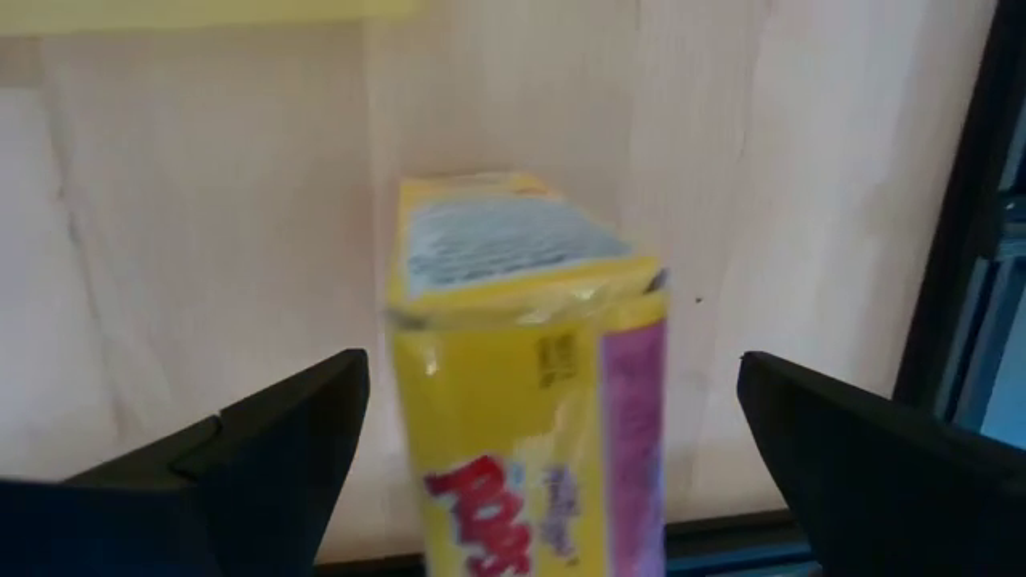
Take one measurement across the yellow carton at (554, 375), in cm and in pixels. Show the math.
True size ≈ 4.0 cm
Opposite edges: (398, 375), (662, 375)
Apparent size = 662 − 398 = 264 px
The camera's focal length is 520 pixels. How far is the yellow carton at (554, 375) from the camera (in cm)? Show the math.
Distance = focal length × true size / apparent size = 520 × 4.0 / 264 = 7.9 cm
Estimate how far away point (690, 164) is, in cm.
19.9
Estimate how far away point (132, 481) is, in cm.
5.7
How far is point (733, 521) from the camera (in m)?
0.254
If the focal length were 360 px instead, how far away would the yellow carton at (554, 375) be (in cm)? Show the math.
Distance = focal length × true size / apparent size = 360 × 4.0 / 264 = 5.5 cm
